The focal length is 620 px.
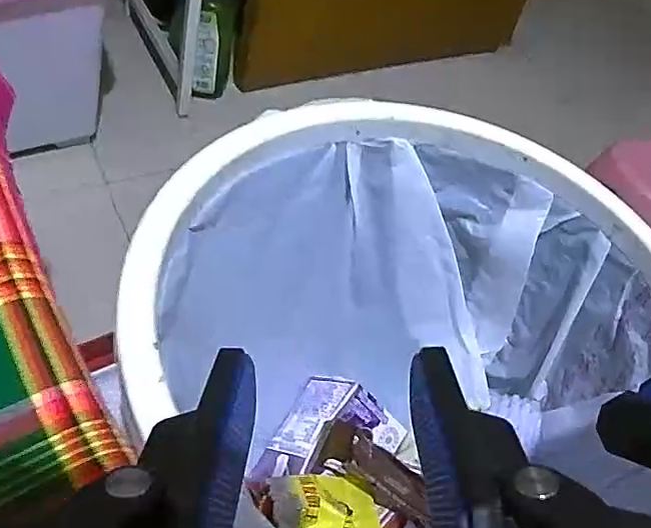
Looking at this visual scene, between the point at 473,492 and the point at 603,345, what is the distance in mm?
242

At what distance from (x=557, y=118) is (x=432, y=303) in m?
1.207

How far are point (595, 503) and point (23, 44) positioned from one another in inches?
34.76

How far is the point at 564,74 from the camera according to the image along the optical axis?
156.8 cm

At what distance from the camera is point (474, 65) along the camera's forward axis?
1.461m

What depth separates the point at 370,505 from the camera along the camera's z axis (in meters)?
0.266

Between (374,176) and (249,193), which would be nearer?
(249,193)

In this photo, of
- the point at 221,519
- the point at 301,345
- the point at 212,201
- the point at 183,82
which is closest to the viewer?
the point at 221,519

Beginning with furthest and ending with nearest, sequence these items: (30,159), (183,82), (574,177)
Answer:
1. (183,82)
2. (30,159)
3. (574,177)

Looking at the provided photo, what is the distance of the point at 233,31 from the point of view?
106.7 cm

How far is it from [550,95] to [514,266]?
1309 mm

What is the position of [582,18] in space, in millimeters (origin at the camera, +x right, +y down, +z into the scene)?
(919, -861, 1933)

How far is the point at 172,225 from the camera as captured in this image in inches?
8.45

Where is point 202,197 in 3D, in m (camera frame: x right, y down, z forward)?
(-0.048, -0.025, 0.234)

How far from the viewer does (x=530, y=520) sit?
7.4 cm

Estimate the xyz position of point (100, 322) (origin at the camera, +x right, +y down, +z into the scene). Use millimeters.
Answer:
(-294, 81, 769)

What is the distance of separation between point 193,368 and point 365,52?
1138 mm

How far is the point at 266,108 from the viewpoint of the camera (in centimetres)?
114.4

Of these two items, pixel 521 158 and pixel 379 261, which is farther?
pixel 379 261

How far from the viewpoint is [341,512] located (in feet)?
0.844

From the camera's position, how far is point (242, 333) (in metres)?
0.281

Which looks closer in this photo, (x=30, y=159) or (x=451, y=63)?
(x=30, y=159)

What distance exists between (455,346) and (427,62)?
1188mm
